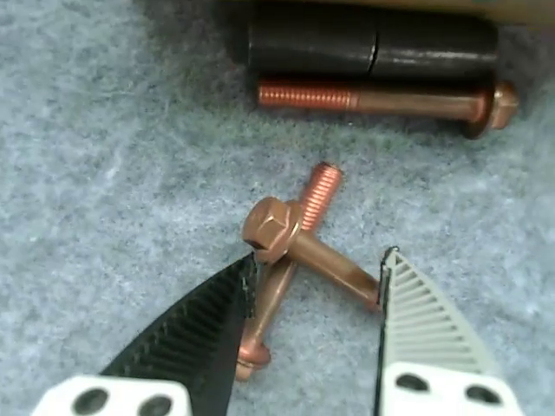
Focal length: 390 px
[request] How far from the camera would you say the surface at (x=298, y=312) is? Measure in cm. Round it. Digits only.
[reply] 14
[request] Camera-to-surface at (x=124, y=221) range? Measure in cm. Round it. Digits only.
[reply] 13
[request] the depth at the surface at (x=154, y=31)? Measure in cm. Round it. Digits only.
[reply] 12
[request] Which is at a greater distance from the camera, the surface at (x=338, y=319) or the surface at (x=166, y=24)?
[reply] surface at (x=338, y=319)
[request] Depth to the surface at (x=146, y=240), please. Measure in cm. Round it. Digits only.
[reply] 13
[request] distance camera the surface at (x=385, y=113)
Measure in cm. Round it. Digits only.
[reply] 12
[request] how far the surface at (x=338, y=319) from the surface at (x=385, y=113)
Measure in cm. Round it. Digits only.
[reply] 7
